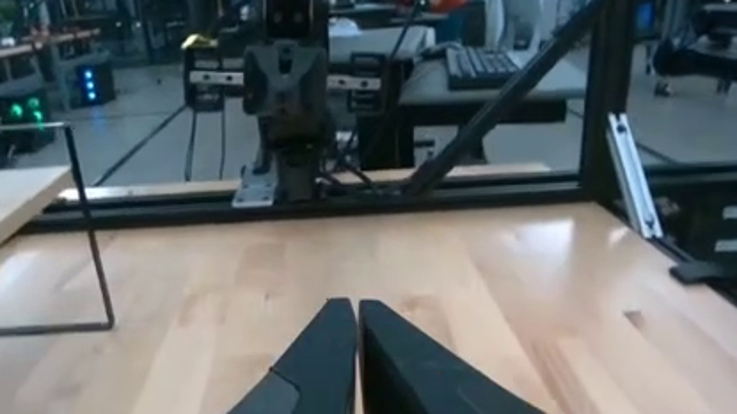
1. In this image, is the surface at (135, 402) over 0.2 m away from the camera? (Y/N)
Y.
2. Using depth, how far is the surface at (391, 265) from the surface at (379, 151), in m?
0.545 m.
3. How far from the camera would you say the surface at (386, 151) is, in m?
1.098 m.
